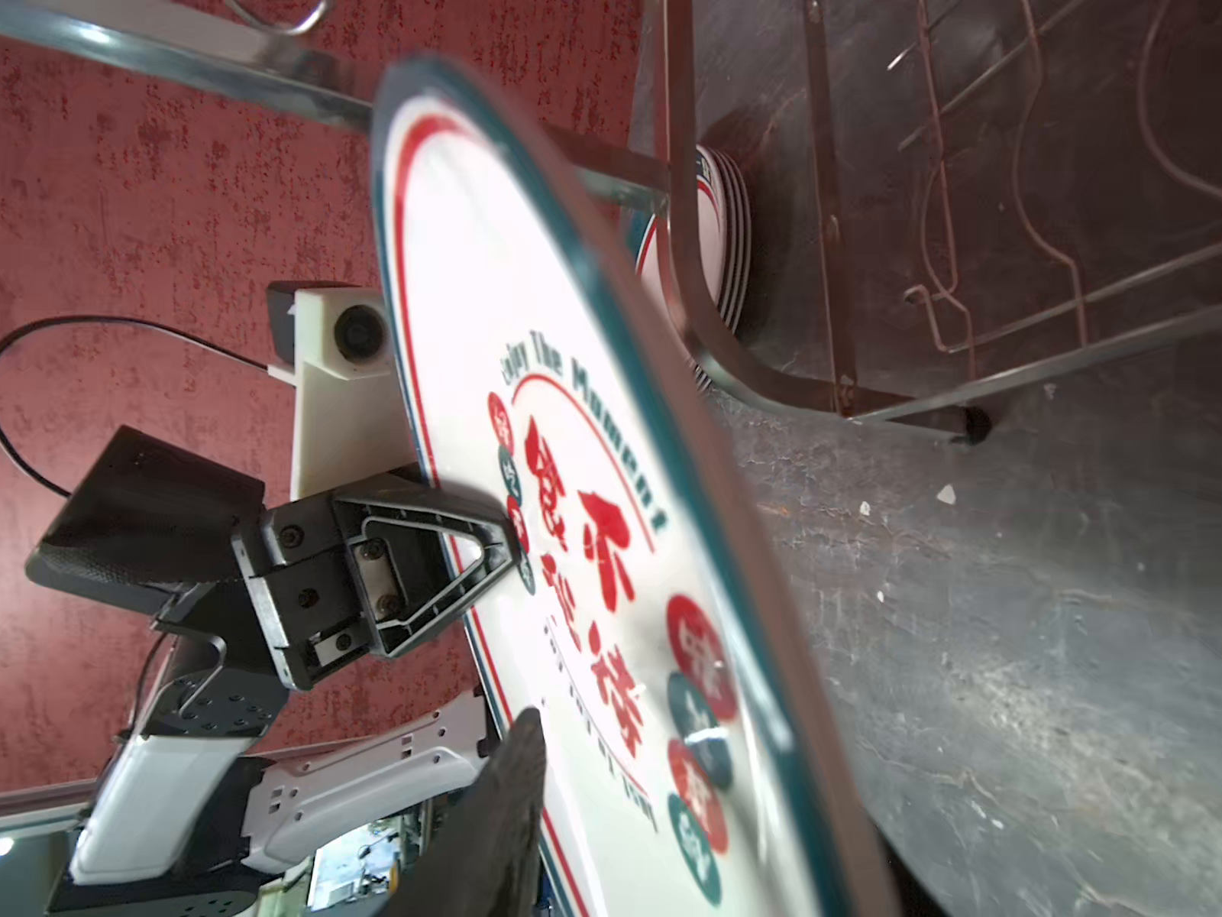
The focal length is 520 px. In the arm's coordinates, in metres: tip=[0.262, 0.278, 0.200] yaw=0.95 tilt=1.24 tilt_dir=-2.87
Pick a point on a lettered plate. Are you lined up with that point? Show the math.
Lettered plate: pixel (641, 635)
Spot straight below the gripper: (670, 740)
Error right in the picture ~ 0.002 m
Error up in the picture ~ 0.018 m
Picture right, in the arm's axes = (cos(yaw), sin(yaw)) = (cos(0.95), sin(0.95)) = (0.582, 0.813)
Picture up, in the arm's axes = (-sin(yaw), cos(yaw)) = (-0.813, 0.582)
Move = error right * picture right + error up * picture up = 0.002 * (0.582, 0.813) + 0.018 * (-0.813, 0.582) = (-0.013, 0.012) m
New position = tip + move = (0.262, 0.278) + (-0.013, 0.012) = (0.249, 0.290) m
Distance to move = sqrt((-0.013)**2 + 0.012**2) = 0.018 m
Lined up (within 0.02 m)? 0.018 < 0.02, so yes
